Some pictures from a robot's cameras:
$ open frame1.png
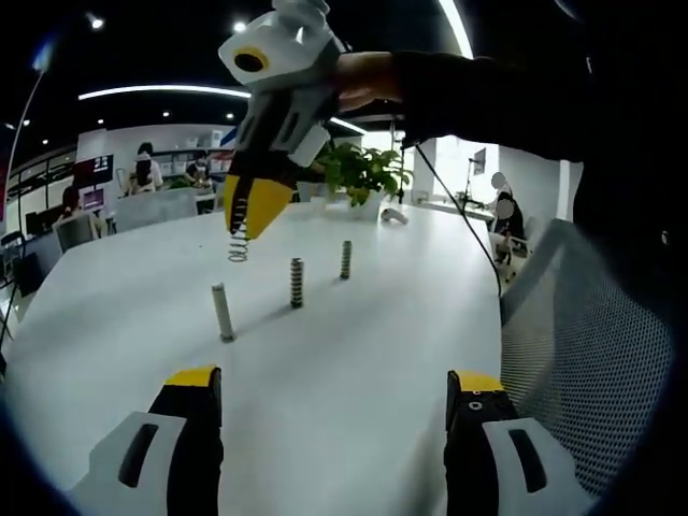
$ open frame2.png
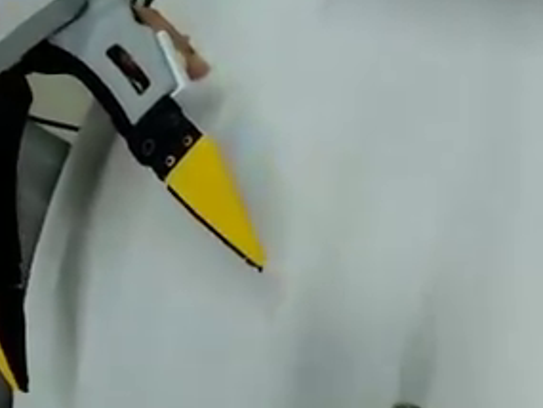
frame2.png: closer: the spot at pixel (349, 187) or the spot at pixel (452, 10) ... The spot at pixel (349, 187).
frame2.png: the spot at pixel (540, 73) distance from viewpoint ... 184 mm.
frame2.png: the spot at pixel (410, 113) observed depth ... 192 mm.
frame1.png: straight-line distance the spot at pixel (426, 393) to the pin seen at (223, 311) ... 184 mm.
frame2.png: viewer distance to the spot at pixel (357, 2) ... 232 mm.
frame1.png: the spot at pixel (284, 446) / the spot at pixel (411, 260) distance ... 419 mm.
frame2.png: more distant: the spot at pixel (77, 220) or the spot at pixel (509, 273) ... The spot at pixel (77, 220).
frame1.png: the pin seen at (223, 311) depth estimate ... 181 mm.
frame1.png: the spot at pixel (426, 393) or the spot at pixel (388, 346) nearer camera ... The spot at pixel (426, 393).
